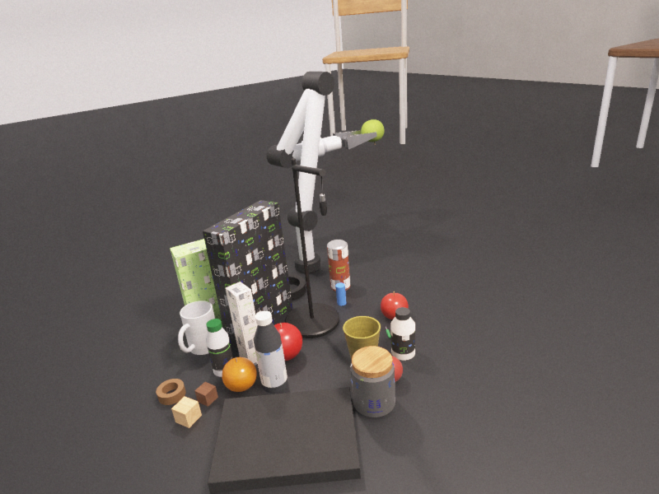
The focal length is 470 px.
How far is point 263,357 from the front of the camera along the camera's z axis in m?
0.901

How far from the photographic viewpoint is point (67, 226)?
6.095 ft

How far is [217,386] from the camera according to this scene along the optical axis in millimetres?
969

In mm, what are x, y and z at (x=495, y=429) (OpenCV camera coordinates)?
(287, 316, 817)

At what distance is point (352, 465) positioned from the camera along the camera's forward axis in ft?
2.447

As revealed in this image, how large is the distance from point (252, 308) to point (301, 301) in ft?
0.912

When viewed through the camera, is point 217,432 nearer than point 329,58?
Yes

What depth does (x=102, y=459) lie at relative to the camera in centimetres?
82.7

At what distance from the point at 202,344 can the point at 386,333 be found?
0.416 meters

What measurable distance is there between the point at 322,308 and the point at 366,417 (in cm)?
35.7

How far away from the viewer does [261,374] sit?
0.927m

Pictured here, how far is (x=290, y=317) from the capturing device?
114.6 centimetres

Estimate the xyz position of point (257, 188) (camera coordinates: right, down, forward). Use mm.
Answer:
(-317, -255, 2077)

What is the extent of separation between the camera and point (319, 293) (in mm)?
1260

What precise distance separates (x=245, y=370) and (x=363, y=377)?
0.246 m

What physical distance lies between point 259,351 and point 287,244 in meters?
0.685

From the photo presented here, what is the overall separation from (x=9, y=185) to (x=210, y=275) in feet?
6.480

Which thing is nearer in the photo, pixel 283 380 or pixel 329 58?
pixel 283 380

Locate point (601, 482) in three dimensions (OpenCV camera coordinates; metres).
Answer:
(0.412, 0.356, 0.714)

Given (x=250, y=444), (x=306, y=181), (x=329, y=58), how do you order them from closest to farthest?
(x=250, y=444), (x=306, y=181), (x=329, y=58)

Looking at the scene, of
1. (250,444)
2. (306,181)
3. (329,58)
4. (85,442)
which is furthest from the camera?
(329,58)

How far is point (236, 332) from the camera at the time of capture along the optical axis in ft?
3.281
